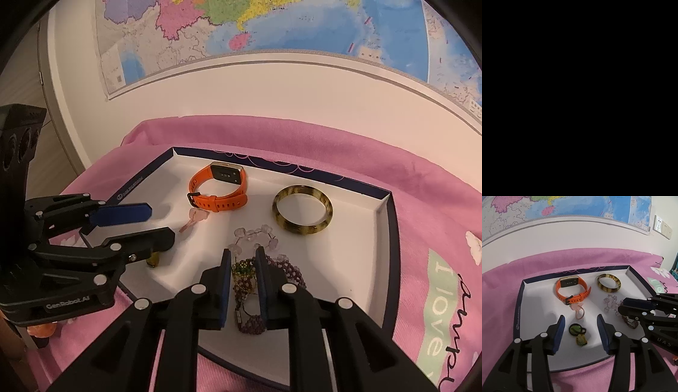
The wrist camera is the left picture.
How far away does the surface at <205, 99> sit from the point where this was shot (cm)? 29.8
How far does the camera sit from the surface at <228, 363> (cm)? 7.8
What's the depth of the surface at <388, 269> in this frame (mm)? 106
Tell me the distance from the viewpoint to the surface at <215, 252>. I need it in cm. 15.9
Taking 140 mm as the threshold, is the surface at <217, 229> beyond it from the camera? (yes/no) Yes
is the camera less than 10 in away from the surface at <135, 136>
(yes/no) No
